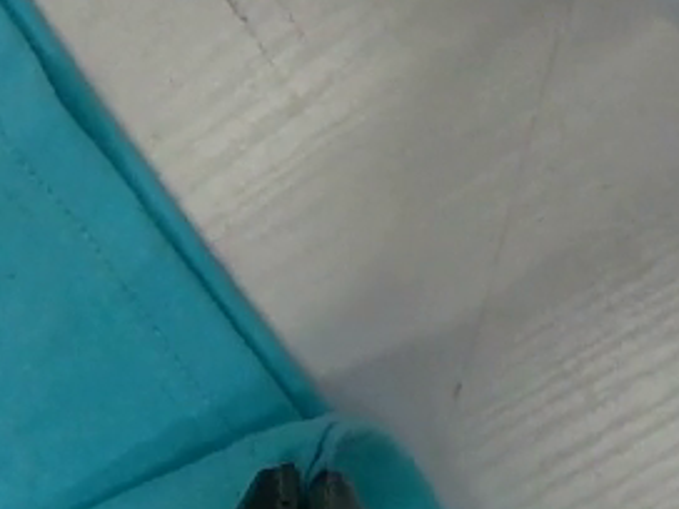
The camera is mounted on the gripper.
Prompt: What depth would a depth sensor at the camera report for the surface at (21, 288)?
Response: The distance from the camera to the surface at (21, 288) is 17.1 centimeters.

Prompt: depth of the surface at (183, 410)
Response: As far as I can tell, the surface at (183, 410) is 17.2 centimeters from the camera.

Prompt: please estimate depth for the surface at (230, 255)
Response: The distance from the camera to the surface at (230, 255) is 17.1 centimeters.

